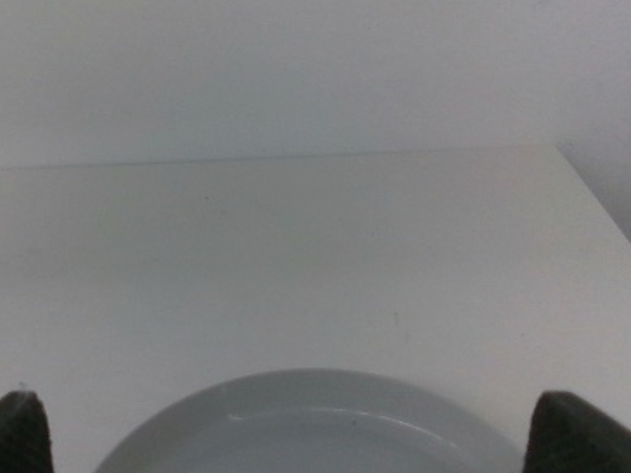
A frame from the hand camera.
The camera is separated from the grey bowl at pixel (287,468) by 34.0 cm.
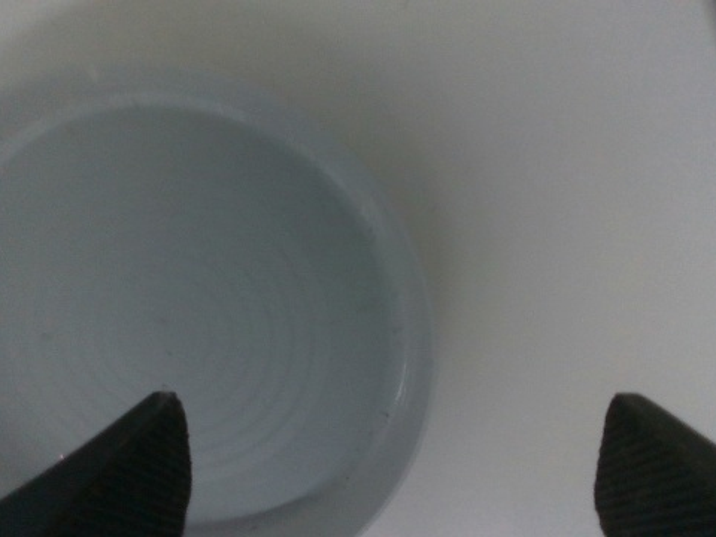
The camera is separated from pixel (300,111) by 22.0 cm.
